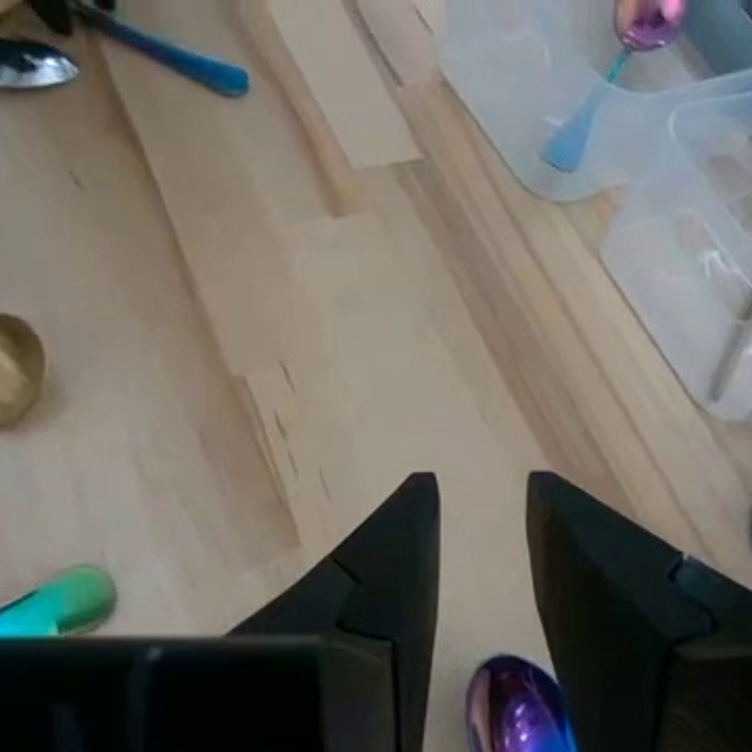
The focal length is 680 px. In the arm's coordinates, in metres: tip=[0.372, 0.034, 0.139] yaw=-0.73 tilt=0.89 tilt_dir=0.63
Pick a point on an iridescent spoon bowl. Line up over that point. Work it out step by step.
Iridescent spoon bowl: pixel (521, 717)
Going straight down, the gripper lands at: (351, 636)
Offset right in the picture ~ 0.051 m
Offset up in the picture ~ -0.027 m
Picture right, in the arm's axes = (cos(yaw), sin(yaw)) = (cos(-0.73), sin(-0.73)) = (0.745, -0.667)
Picture up, in the arm's axes = (-sin(yaw), cos(yaw)) = (0.667, 0.745)
Move = offset right * picture right + offset up * picture up = 0.051 * (0.745, -0.667) + (-0.027) * (0.667, 0.745) = (0.020, -0.054) m
Goal = tip + move = (0.372, 0.034) + (0.020, -0.054) = (0.392, -0.020) m
Distance to move = sqrt(0.020**2 + (-0.054)**2) = 0.058 m
Lined up to begin with (within 0.02 m)? 0.058 >= 0.02, so no
